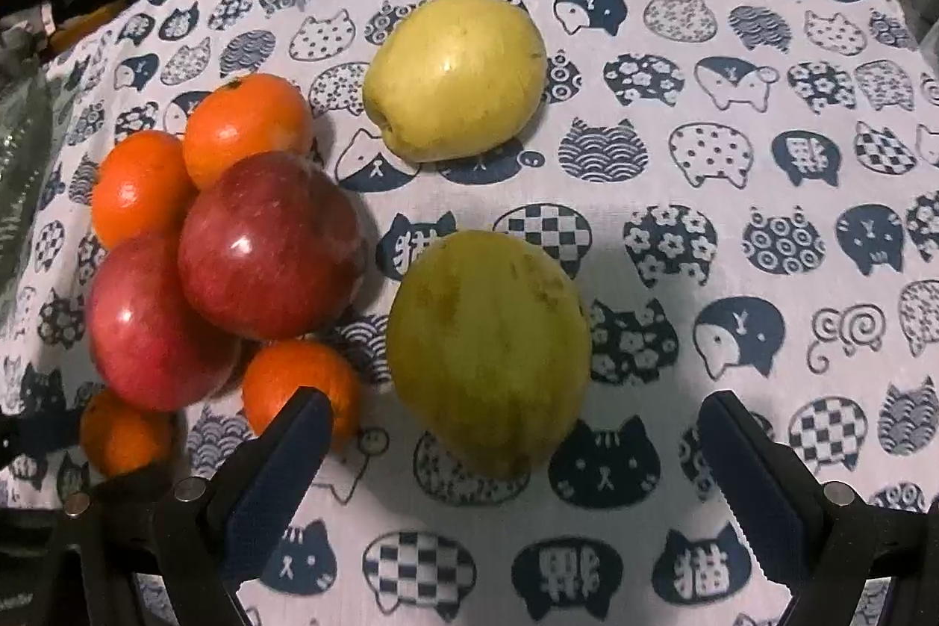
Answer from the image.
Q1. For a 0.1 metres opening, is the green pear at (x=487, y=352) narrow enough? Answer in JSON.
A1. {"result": true}

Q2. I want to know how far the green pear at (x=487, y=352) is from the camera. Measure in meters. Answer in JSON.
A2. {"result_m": 0.119}

